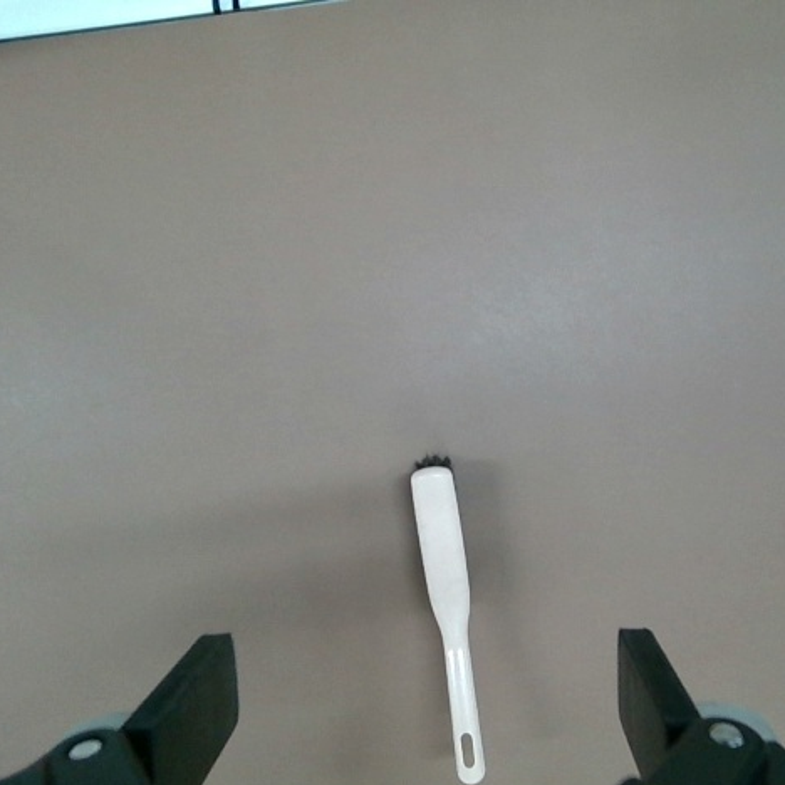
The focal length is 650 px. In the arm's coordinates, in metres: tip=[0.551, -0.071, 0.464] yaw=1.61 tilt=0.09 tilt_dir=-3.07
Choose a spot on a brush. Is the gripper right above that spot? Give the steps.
Brush: pixel (430, 482)
Where the gripper would land: (456, 455)
Gap right in the picture ≈ -0.024 m
Gap up in the picture ≈ -0.020 m
Picture right, in the arm's axes = (cos(yaw), sin(yaw)) = (cos(1.61), sin(1.61)) = (-0.039, 0.999)
Picture up, in the arm's axes = (-sin(yaw), cos(yaw)) = (-0.999, -0.039)
Move = gap right × picture right + gap up × picture up = -0.024 × (-0.039, 0.999) + (-0.020) × (-0.999, -0.039) = (0.021, -0.023) m
New position = tip + move = (0.551, -0.071) + (0.021, -0.023) = (0.572, -0.094) m
Distance to move = √(0.021² + (-0.023)²) = 0.031 m
Lined up (within 0.02 m)? 0.031 ≥ 0.02, so no
